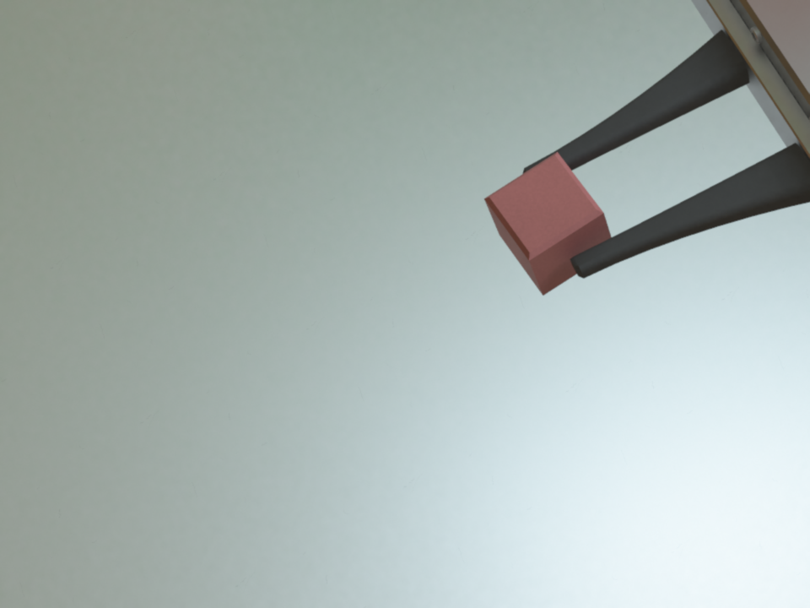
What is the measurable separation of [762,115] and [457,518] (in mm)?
458

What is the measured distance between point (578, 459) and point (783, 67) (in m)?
1.074

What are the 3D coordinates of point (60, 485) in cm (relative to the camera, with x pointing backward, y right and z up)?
(-156.1, -28.5, -14.9)

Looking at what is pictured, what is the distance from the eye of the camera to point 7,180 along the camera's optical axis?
1648mm

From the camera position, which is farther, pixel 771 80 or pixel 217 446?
pixel 217 446

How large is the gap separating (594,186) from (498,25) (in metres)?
0.176

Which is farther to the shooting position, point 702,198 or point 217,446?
point 217,446

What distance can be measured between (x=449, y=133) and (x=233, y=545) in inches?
16.20

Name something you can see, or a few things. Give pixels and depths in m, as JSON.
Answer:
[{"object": "block", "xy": [548, 221], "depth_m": 0.524}]

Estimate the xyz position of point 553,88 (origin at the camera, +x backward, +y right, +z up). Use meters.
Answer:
(-1.687, 0.132, 0.192)

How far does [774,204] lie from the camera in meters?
0.522

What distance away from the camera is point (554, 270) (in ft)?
1.747

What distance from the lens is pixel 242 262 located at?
64.09 inches

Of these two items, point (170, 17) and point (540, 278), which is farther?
point (170, 17)

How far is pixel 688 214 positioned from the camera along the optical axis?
1.719ft

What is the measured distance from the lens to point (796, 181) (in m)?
0.519

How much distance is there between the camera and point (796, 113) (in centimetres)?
52.4

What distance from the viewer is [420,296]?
162.1 cm
